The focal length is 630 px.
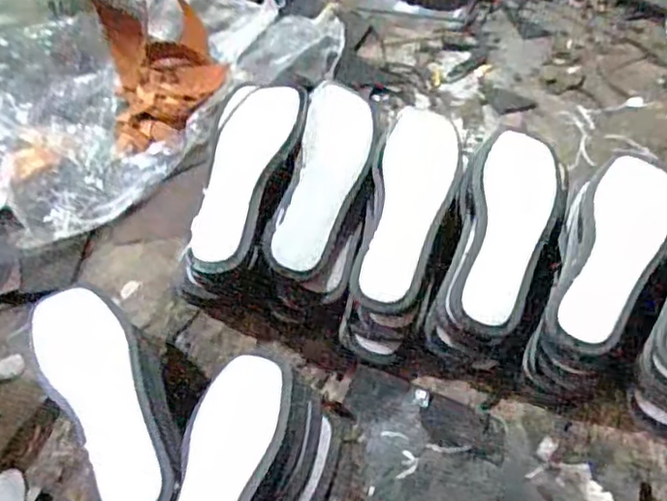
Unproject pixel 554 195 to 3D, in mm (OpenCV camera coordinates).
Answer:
(215, -53, 613)

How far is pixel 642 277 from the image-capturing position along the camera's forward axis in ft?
1.88

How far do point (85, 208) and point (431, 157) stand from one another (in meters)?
0.42

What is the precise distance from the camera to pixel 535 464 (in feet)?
1.83

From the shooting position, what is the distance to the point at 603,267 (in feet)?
1.90

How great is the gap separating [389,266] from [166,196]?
34.1 cm

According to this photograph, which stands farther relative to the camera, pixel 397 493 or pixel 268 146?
pixel 268 146

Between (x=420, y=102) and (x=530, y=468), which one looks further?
(x=420, y=102)

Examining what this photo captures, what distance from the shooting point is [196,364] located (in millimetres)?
639

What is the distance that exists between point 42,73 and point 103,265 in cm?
29.0

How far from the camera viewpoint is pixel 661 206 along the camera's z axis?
0.61 meters

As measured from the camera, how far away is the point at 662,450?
0.57 metres

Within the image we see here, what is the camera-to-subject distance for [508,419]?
58.5cm

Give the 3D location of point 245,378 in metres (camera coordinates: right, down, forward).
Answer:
(-0.076, 0.110, 0.542)

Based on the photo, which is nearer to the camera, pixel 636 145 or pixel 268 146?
pixel 268 146

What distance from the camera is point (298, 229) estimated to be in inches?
23.87

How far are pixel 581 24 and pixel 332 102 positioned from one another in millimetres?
476

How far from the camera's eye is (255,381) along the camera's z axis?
1.764 feet

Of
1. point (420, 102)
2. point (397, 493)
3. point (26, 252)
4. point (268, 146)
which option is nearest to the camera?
point (397, 493)

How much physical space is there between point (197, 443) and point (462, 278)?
27.2cm

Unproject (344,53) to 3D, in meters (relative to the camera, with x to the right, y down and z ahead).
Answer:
(0.015, -0.271, 0.868)

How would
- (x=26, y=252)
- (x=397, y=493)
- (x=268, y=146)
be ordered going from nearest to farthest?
(x=397, y=493) < (x=268, y=146) < (x=26, y=252)

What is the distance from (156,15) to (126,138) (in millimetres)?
200
